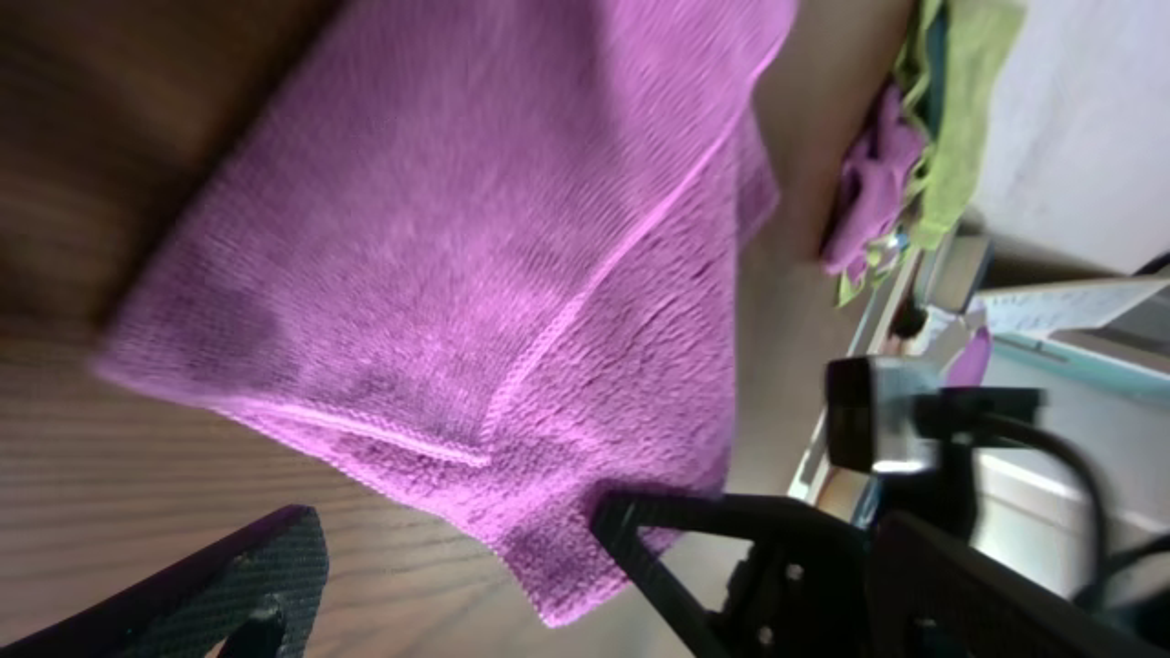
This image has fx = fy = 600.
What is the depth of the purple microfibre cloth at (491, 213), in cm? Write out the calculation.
Physical span ≈ 13.6 cm
Opposite edges: (277, 94), (731, 346)
Span in pixels = √((731 − 277)² + (346 − 94)²) = 519 px
Distance = focal length × physical span ÷ span in pixels = 600 × 13.6 ÷ 519 = 15.7 cm
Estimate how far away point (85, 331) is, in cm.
10.2
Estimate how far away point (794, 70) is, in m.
0.322
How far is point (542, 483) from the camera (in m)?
0.190
